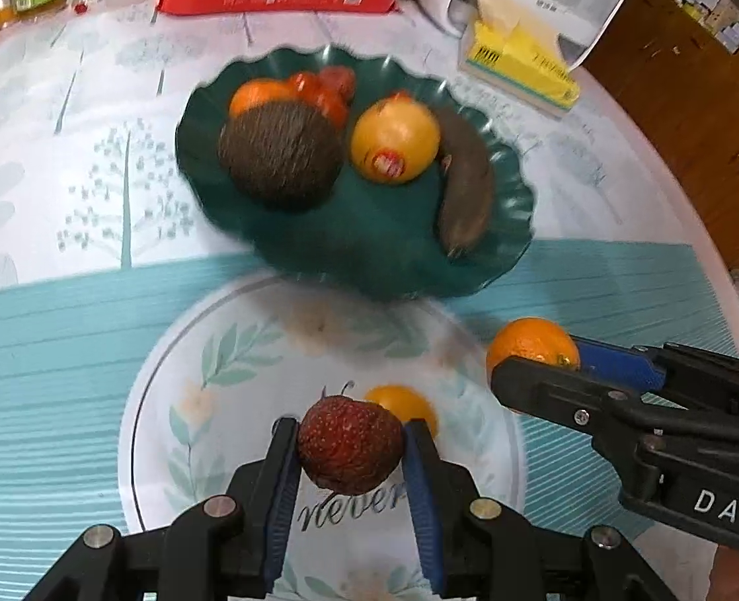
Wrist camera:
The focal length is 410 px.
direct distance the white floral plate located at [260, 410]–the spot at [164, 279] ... 8.5 cm
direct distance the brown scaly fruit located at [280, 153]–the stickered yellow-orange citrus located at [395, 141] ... 7.4 cm
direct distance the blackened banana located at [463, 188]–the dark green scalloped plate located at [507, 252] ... 4.8 cm
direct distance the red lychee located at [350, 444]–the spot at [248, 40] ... 38.2 cm
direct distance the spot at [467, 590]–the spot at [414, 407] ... 10.8 cm
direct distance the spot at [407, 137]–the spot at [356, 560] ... 22.5 cm
